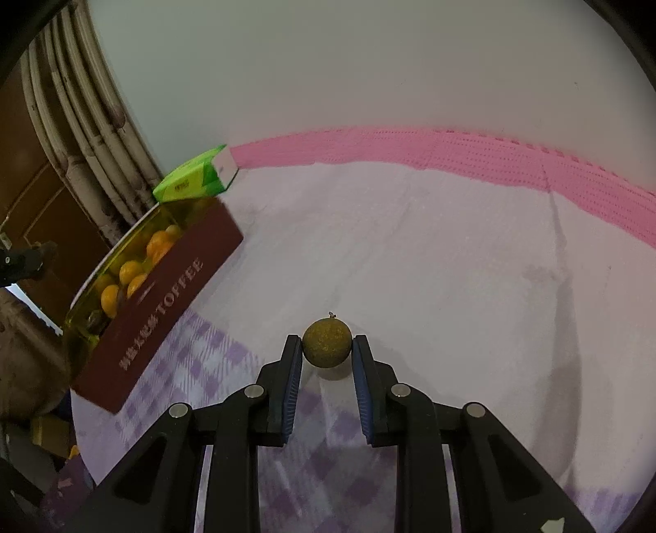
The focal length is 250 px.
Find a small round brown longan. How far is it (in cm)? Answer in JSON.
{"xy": [326, 339], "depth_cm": 11.1}
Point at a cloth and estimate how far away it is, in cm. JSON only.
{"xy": [490, 267], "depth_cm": 14.3}
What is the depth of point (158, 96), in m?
0.530
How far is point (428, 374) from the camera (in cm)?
11.5
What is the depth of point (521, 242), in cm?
14.5
